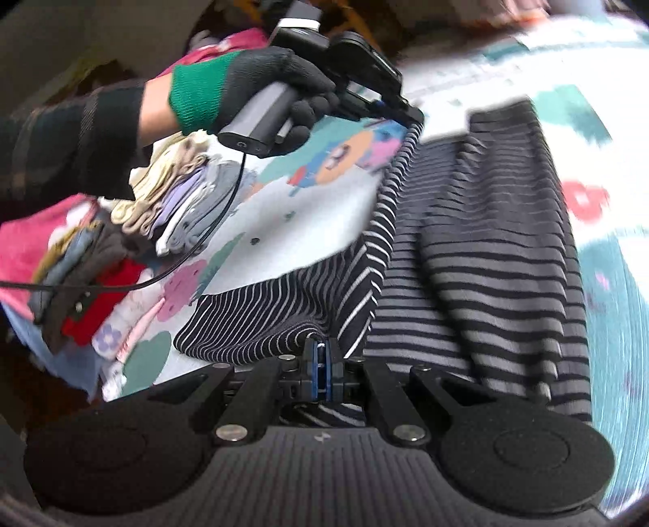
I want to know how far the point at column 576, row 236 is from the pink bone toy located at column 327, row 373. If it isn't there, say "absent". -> absent
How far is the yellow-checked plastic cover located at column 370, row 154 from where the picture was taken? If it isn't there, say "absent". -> absent
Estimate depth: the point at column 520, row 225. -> about 17.1 cm
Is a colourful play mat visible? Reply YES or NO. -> YES
